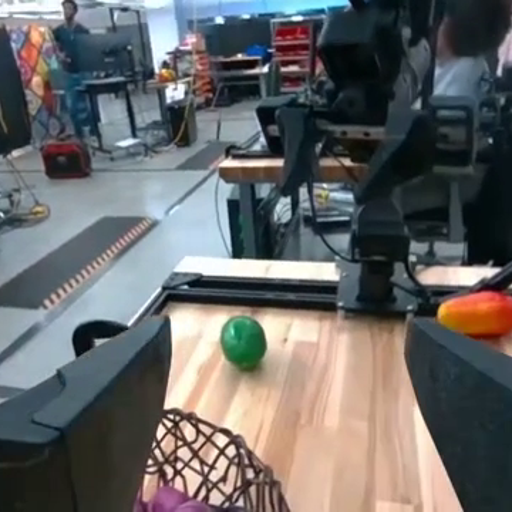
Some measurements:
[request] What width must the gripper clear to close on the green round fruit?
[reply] 6.5 centimetres.
